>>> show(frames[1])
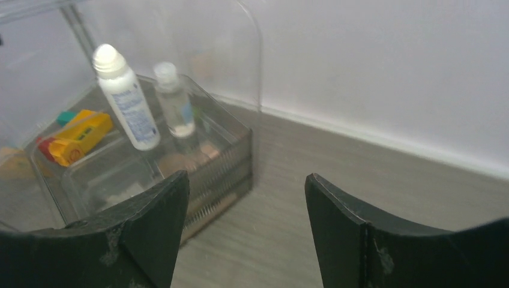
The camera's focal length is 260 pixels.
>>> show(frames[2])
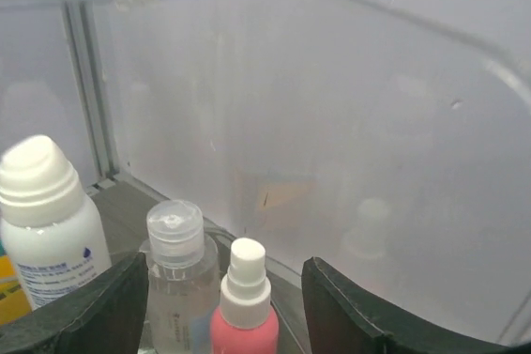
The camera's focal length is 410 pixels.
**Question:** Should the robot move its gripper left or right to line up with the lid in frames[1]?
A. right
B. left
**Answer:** B

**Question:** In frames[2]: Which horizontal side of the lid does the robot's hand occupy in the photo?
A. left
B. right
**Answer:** B

